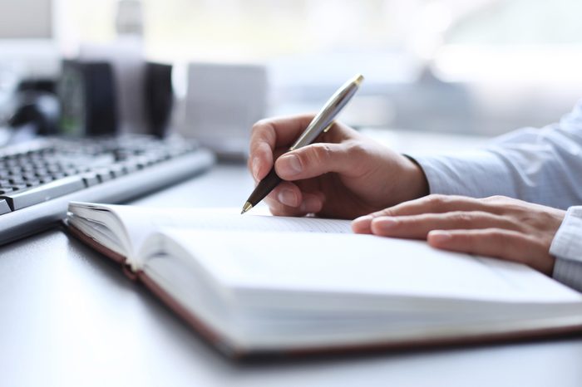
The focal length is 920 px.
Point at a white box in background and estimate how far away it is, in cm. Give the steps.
Location: (224, 105)
Opposite edges: (212, 149), (234, 64)
Span in pixels = √((234 - 212)² + (149 - 64)²) = 88 px
Real span ≈ 10.0 cm
Depth = focal length · real span / span in pixels = 920 · 10.0 / 88 = 104.5 cm
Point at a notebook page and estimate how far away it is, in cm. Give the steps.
Location: (209, 221)
Opposite edges: (76, 211), (348, 226)
Span in pixels = √((348 - 76)² + (226 - 211)²) = 272 px
Real span ≈ 17.8 cm
Depth = focal length · real span / span in pixels = 920 · 17.8 / 272 = 60.2 cm
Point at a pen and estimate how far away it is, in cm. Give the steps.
Location: (308, 137)
Opposite edges: (242, 213), (360, 74)
Span in pixels = √((360 - 242)² + (213 - 74)²) = 182 px
Real span ≈ 14.4 cm
Depth = focal length · real span / span in pixels = 920 · 14.4 / 182 = 72.8 cm
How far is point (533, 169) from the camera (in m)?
0.761
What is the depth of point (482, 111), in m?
1.396
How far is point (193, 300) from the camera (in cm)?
51.0
